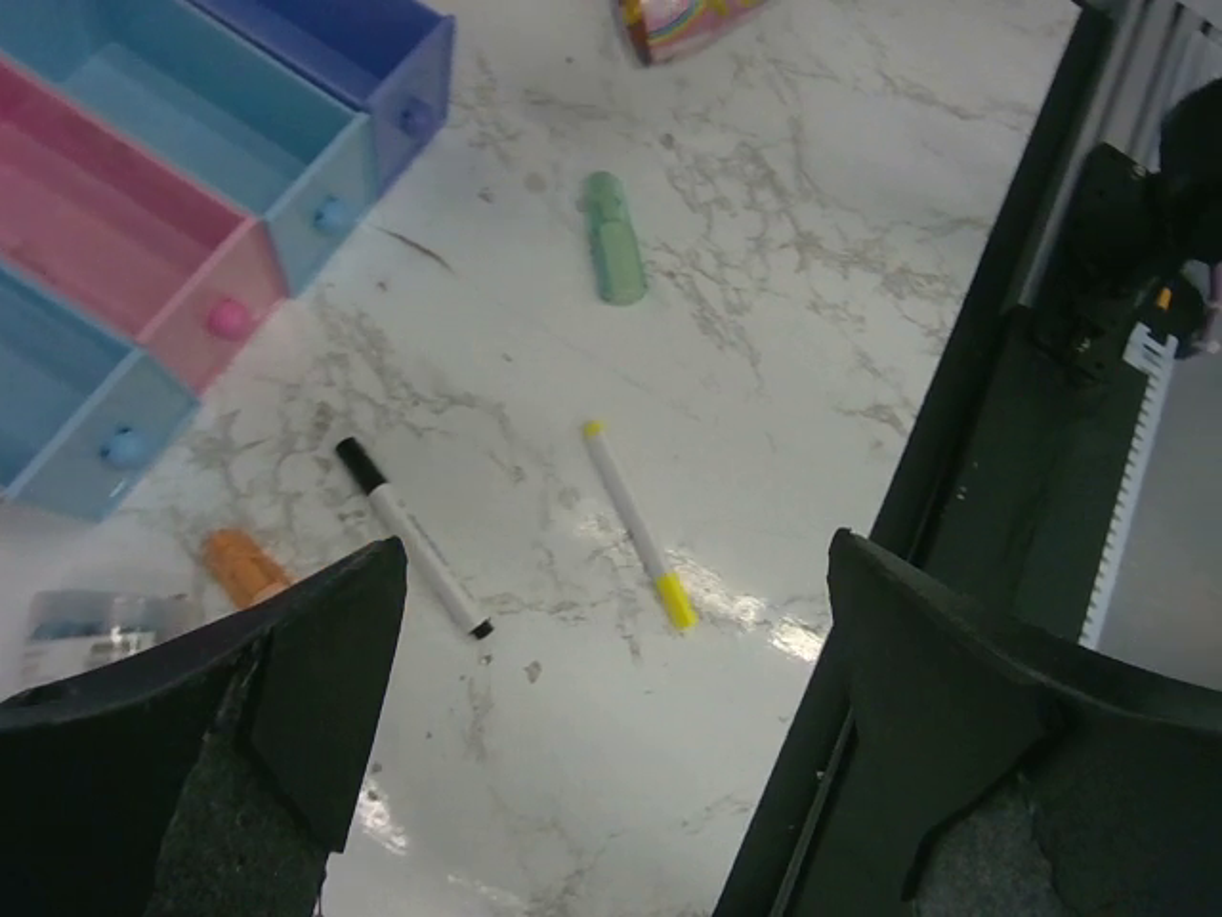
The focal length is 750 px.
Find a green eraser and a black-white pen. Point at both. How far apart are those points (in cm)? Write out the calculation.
Green eraser: at (613, 239), depth ≈ 44.1 cm
Black-white pen: at (392, 511), depth ≈ 37.5 cm
Offset in the image plane ≈ 19.1 cm
Depth offset = 44.1 - 37.5 = 6.6 cm
Straight-line distance = √(offset in the image plane² + depth offset²) = √(19.1² + 6.6²) = 20.2 cm
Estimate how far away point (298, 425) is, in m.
0.384
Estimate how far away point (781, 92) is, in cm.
51.9
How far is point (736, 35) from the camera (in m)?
0.522
